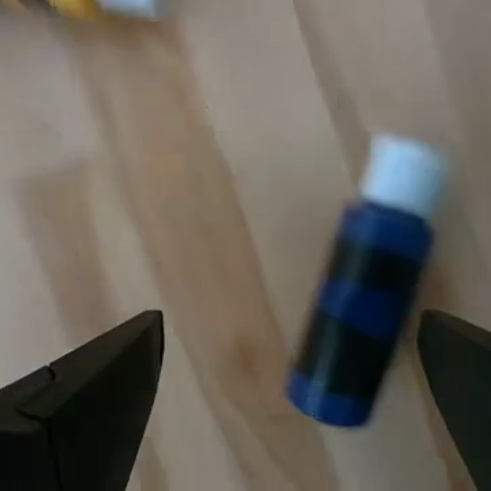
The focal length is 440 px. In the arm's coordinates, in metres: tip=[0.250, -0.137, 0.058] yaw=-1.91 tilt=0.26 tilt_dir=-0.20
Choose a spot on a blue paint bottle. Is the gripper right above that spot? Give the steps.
Blue paint bottle: pixel (363, 318)
Spot straight below the gripper: (285, 279)
Error right in the image ≈ 0.025 m
Error up in the image ≈ -0.008 m
Image right, in the arm's axes = (cos(yaw), sin(yaw)) = (cos(-1.91), sin(-1.91)) = (-0.333, -0.943)
Image up, in the arm's axes = (-sin(yaw), cos(yaw)) = (0.943, -0.333)
Move = error right × image right + error up × image up = 0.025 × (-0.333, -0.943) + (-0.008) × (0.943, -0.333) = (-0.016, -0.021) m
Goal = tip + move = (0.250, -0.137) + (-0.016, -0.021) = (0.234, -0.158) m
Distance to move = √((-0.016)² + (-0.021)²) = 0.026 m
Lined up (within 0.02 m)? 0.026 ≥ 0.02, so no
